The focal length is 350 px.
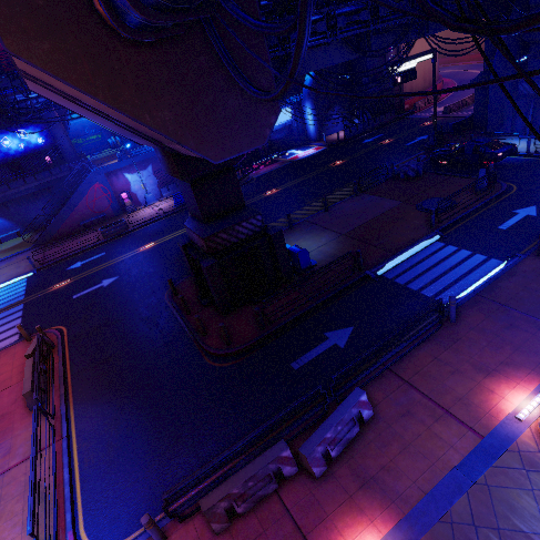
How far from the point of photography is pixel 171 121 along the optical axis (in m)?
8.91

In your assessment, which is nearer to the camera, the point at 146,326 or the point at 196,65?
the point at 196,65

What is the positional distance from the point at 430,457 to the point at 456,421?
1304 millimetres

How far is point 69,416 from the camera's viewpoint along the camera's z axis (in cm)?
1372

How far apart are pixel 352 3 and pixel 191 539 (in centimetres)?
1985

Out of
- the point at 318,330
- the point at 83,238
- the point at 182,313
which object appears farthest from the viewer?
the point at 83,238

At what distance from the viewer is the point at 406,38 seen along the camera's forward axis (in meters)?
21.7

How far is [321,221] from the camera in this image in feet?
74.2

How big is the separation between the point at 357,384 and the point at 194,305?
30.7 ft

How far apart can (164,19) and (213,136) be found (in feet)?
12.0

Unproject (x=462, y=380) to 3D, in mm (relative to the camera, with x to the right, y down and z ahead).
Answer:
(5763, 3304, 10619)

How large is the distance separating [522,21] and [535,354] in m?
11.0

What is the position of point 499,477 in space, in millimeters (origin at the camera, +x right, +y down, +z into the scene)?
(5331, 4809, 8290)

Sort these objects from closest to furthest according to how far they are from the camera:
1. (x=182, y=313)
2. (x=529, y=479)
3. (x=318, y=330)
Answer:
(x=529, y=479) < (x=318, y=330) < (x=182, y=313)

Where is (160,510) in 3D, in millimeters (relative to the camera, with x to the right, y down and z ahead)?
(-2996, 6555, 9823)

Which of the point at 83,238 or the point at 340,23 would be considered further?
the point at 83,238

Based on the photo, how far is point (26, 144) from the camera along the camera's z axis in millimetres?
40213

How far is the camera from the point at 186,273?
70.4 ft

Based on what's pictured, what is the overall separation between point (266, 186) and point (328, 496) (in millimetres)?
26837

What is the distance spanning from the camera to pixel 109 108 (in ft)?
29.0

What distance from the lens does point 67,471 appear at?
11.4m

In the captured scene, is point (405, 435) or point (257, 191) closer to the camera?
point (405, 435)

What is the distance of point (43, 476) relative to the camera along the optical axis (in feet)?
37.6
